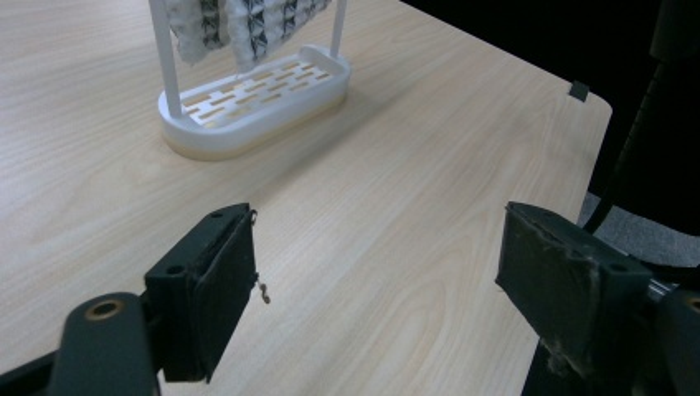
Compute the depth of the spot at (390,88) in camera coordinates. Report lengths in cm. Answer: 35
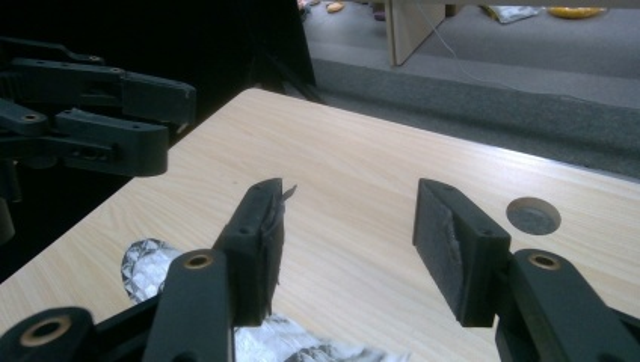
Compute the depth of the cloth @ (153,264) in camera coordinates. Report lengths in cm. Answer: 16
